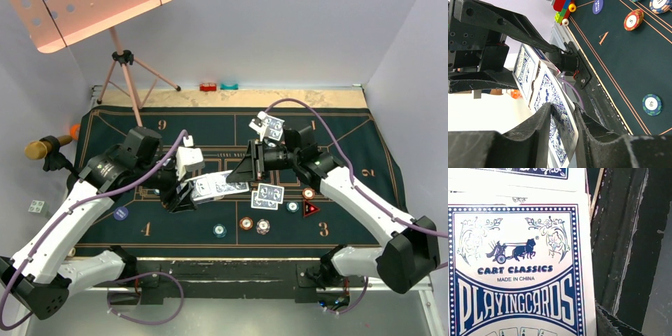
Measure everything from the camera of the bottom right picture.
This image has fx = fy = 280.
[INFO] the card pack seen at (513, 295) / the point at (473, 292) distance: 1.6 cm.
[INFO] the point at (463, 270) depth estimate: 10.7 cm.
[INFO] greater camera distance (the point at (646, 262), the point at (583, 217)): The point at (646, 262).
[INFO] spatial distance the point at (463, 270) to the point at (611, 188): 34.7 cm.
